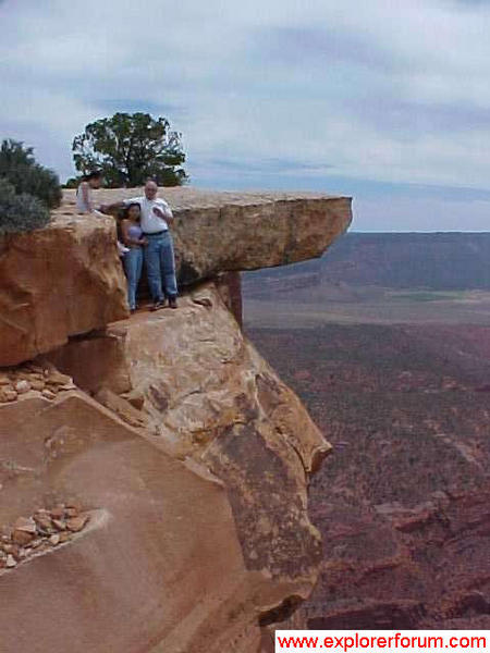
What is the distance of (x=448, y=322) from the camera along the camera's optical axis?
49.8 m

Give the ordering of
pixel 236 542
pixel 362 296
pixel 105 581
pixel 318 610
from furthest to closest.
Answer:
pixel 362 296
pixel 318 610
pixel 236 542
pixel 105 581

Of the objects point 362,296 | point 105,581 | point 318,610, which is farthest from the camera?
point 362,296

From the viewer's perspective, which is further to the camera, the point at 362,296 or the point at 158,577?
the point at 362,296

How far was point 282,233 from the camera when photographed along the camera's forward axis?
12.5m

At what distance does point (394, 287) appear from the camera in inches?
2611

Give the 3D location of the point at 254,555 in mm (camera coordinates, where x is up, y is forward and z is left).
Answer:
(-2179, 9641, -88)

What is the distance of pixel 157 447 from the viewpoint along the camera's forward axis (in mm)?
8102

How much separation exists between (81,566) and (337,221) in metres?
6.95

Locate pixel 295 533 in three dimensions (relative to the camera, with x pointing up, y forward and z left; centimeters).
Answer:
(-206, 1009, -50)

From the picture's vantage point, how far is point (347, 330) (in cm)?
4272

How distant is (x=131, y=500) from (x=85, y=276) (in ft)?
5.83

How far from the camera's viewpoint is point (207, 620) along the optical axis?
26.7 feet

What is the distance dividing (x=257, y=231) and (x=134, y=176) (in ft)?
20.2

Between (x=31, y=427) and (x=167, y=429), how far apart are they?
2.35 metres

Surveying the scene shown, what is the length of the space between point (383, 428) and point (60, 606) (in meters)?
23.2

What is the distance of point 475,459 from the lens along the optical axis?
2841 cm

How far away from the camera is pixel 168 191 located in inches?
543

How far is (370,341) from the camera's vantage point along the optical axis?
3997 cm

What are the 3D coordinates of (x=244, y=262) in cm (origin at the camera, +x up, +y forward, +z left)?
(78, 1241, 1)

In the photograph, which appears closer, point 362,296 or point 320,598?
point 320,598

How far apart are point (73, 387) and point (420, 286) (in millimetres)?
61400
